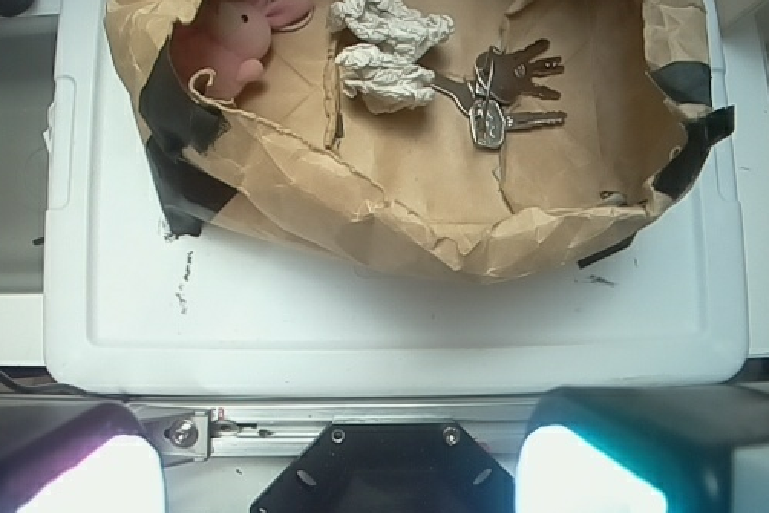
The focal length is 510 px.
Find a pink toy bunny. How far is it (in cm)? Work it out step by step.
Position in the image: (227, 42)
Edge pixels: (215, 2), (261, 59)
Span in pixels = sqrt((261 - 215)^2 + (59 - 2)^2) = 73 px
Real span ≈ 3.8 cm
Depth = focal length * real span / span in pixels = 510 * 3.8 / 73 = 26.5 cm
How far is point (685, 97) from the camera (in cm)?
18.2
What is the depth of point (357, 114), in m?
0.29
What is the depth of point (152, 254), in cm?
29.4
